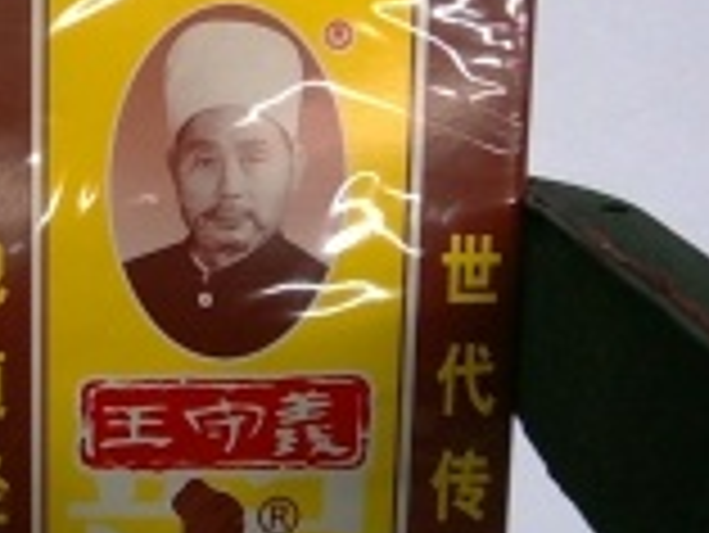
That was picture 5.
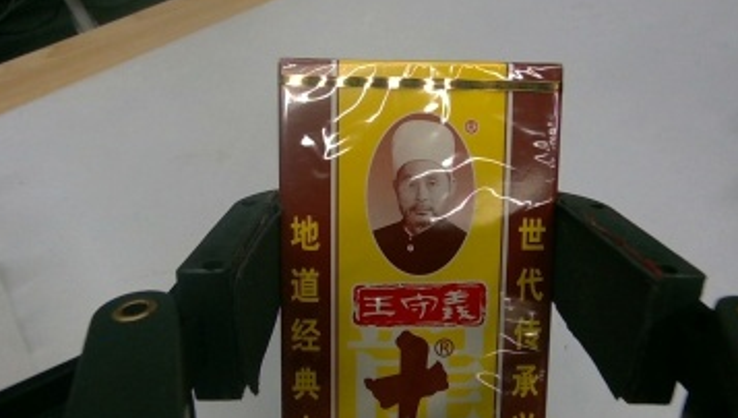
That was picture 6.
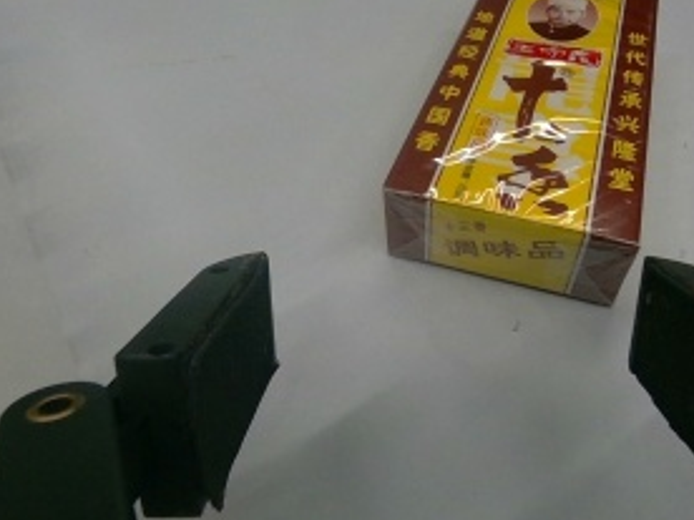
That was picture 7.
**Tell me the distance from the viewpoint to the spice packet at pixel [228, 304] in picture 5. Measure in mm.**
97 mm

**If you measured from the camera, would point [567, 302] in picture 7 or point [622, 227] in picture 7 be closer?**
point [622, 227] in picture 7

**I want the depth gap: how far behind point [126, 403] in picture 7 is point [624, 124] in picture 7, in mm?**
126 mm

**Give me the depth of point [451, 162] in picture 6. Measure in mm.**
91 mm

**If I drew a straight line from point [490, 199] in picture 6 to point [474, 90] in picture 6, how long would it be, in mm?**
22 mm

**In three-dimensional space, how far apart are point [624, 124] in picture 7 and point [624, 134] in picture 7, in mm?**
5 mm

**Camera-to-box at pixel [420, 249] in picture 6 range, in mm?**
92 mm

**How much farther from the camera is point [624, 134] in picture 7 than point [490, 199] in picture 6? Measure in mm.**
102 mm

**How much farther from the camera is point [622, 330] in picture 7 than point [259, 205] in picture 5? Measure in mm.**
92 mm

